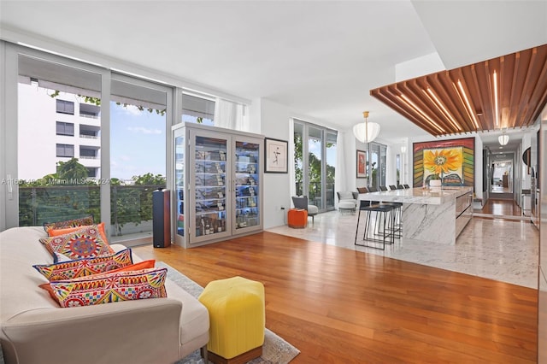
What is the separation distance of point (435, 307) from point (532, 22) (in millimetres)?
2602

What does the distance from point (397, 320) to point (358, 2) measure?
2948 millimetres

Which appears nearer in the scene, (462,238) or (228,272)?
(228,272)

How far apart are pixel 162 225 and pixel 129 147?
1407 mm

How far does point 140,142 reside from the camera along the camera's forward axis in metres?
4.60

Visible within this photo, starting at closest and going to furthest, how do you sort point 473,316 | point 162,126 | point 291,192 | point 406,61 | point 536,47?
point 473,316 < point 536,47 < point 406,61 < point 162,126 < point 291,192

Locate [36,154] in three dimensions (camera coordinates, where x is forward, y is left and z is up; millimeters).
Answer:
(3525, 3111, 364)

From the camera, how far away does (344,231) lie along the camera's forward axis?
18.7 ft

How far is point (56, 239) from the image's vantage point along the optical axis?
2248 millimetres

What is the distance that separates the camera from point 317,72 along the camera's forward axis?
4.51 m

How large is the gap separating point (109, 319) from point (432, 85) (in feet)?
14.7

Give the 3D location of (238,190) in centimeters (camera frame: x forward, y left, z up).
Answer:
(548, 71, -18)

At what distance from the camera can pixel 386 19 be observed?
294cm

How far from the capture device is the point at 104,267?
1.63 m

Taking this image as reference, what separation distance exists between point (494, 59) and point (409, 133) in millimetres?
7336

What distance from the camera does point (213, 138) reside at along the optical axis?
489 cm

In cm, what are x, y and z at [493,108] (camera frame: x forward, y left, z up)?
(489, -401, 133)

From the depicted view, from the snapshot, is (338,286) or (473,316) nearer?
(473,316)

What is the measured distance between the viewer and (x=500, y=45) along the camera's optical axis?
272 cm

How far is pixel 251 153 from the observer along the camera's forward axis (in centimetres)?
570

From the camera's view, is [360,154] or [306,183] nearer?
[306,183]

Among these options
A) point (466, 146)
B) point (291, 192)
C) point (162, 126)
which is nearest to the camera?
point (162, 126)

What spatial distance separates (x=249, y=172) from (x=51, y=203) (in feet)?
10.8
